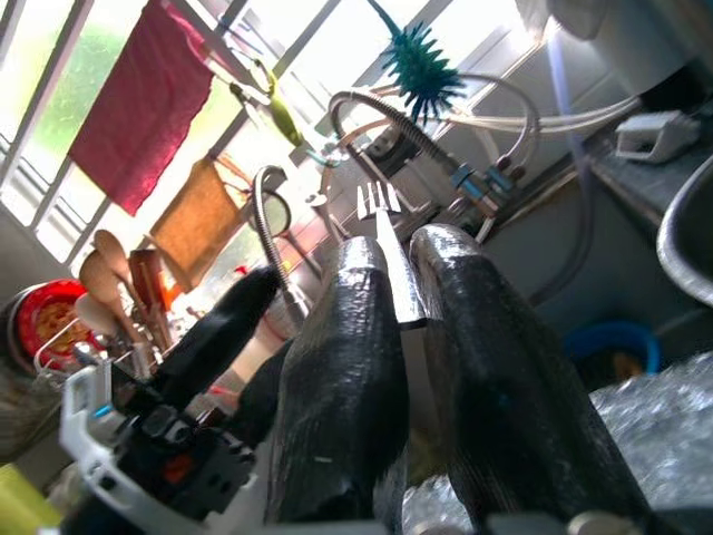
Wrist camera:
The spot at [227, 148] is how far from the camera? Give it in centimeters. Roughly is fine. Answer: 71 cm.
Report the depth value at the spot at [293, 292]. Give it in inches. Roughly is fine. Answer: 18 in.
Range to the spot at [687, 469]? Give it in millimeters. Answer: 112 mm.
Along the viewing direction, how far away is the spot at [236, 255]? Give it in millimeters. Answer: 756 mm.
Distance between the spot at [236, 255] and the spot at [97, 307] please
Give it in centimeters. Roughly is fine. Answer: 24 cm.
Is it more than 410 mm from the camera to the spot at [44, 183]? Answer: Yes.
